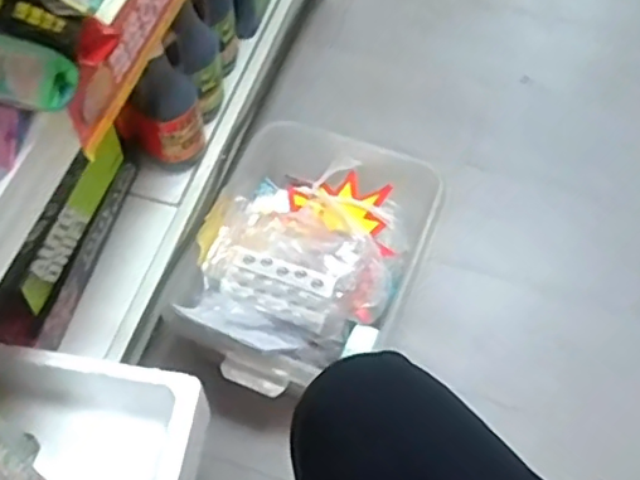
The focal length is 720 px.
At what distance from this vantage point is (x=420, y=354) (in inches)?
41.03

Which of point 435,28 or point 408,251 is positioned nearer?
point 408,251

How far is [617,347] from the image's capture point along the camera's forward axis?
1.025 meters

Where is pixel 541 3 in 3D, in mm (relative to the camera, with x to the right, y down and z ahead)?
(398, -427, 1370)

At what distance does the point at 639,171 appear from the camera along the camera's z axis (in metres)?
1.271

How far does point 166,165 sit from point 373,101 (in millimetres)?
456

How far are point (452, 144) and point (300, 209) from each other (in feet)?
1.274

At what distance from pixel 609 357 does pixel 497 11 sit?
67.9cm

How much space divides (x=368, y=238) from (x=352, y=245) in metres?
0.054

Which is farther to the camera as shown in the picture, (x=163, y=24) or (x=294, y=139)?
(x=294, y=139)

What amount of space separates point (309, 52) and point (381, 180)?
414 millimetres

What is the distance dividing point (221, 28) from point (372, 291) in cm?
41.5

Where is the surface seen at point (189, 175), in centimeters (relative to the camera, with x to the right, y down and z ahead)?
(-17.8, -8.7, 98.2)

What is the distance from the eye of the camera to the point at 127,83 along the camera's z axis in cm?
67.9

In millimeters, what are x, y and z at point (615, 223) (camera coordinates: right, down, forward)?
(488, -25, 1242)

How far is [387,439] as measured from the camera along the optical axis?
585 millimetres

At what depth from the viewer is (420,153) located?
4.216 feet

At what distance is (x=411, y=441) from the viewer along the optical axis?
1.907 ft

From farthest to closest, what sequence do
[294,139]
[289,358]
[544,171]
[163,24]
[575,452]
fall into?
[544,171] → [294,139] → [575,452] → [289,358] → [163,24]

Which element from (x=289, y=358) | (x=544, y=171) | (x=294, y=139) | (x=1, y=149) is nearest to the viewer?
(x=1, y=149)

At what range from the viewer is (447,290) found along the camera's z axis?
1.066 meters

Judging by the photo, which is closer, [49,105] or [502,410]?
[49,105]

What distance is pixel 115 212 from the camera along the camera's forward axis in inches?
36.77
